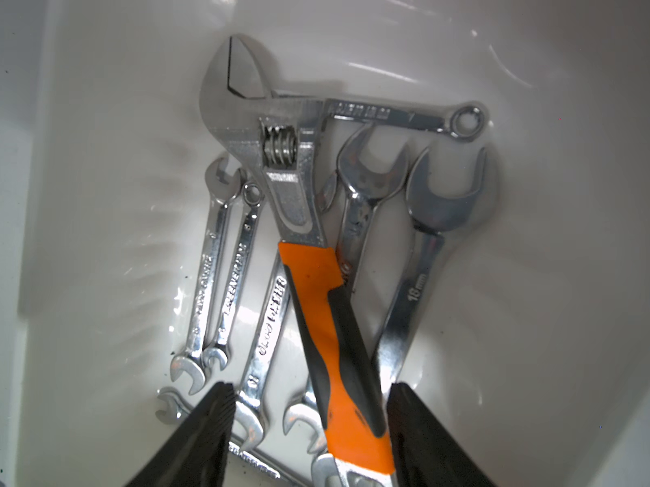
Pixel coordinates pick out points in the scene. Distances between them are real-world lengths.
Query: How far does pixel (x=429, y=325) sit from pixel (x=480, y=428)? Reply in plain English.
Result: Close to 0.052 m.
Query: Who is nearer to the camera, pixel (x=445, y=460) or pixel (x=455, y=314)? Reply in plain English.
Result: I'd say pixel (x=445, y=460).
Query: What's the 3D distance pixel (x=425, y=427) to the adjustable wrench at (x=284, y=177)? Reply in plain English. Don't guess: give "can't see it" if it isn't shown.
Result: Estimated: 0.088 m.
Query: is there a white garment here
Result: Nope
